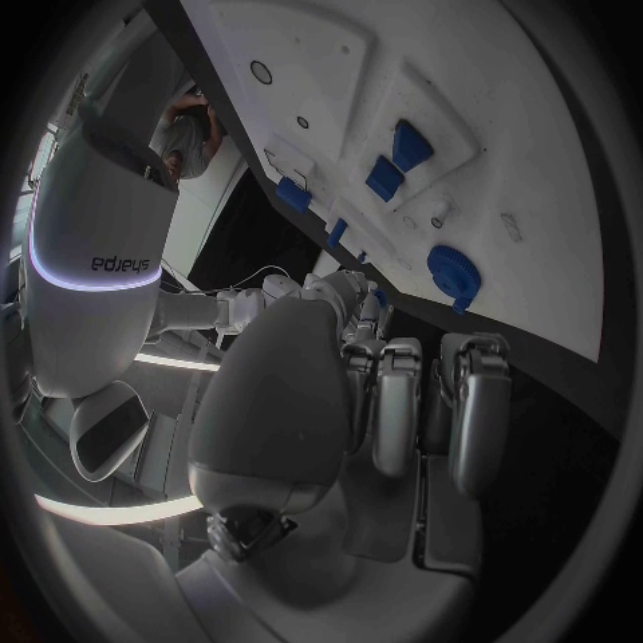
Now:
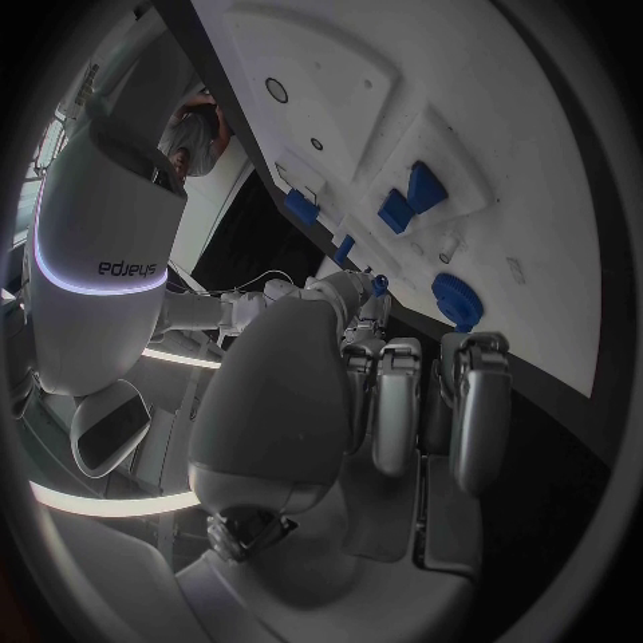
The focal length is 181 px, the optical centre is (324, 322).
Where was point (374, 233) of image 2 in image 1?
[366, 213]
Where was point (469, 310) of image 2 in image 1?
[466, 280]
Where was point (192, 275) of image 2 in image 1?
[188, 278]
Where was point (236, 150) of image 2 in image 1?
[228, 150]
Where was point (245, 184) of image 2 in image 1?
[239, 183]
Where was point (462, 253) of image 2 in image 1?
[455, 217]
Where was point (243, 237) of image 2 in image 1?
[238, 237]
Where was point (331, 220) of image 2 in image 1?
[323, 206]
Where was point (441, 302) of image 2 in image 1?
[437, 275]
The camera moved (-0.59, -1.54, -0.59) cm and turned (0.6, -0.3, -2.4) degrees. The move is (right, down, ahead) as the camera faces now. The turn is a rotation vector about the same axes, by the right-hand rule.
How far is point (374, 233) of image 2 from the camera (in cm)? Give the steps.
In image 1: (366, 213)
Lens distortion: too large to triangulate
Depth ≈ 22.5 cm
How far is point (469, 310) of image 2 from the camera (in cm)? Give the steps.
In image 1: (466, 280)
Lens distortion: too large to triangulate
Depth ≈ 14.8 cm
